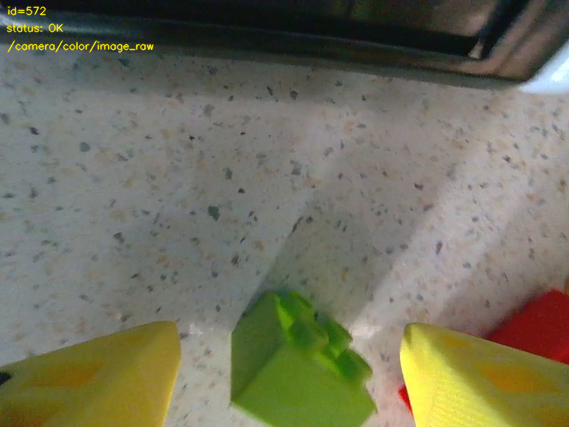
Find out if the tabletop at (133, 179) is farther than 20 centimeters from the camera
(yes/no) No.
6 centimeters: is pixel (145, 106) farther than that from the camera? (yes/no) Yes.
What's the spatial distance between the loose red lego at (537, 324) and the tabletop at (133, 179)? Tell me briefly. Best guess: 13.2 centimeters.
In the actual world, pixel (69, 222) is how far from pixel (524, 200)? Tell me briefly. Somewhere around 14.1 centimeters.
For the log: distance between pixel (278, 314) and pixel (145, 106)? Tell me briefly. I get 6.6 centimeters.
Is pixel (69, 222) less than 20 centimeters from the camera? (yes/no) Yes.
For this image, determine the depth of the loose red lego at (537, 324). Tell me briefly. Maybe 11.0 centimeters.
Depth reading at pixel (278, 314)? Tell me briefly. The camera is 9.1 centimeters from pixel (278, 314).
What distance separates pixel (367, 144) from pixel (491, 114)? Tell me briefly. My estimate is 4.1 centimeters.
